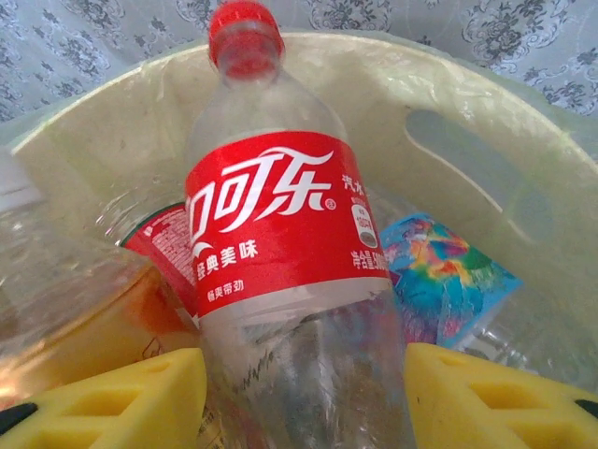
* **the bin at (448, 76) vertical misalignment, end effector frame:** Up 63 millimeters
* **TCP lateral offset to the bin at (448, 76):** Right 63 millimeters
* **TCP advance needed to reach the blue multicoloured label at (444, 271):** 44 millimeters
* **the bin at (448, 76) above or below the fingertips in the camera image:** Above
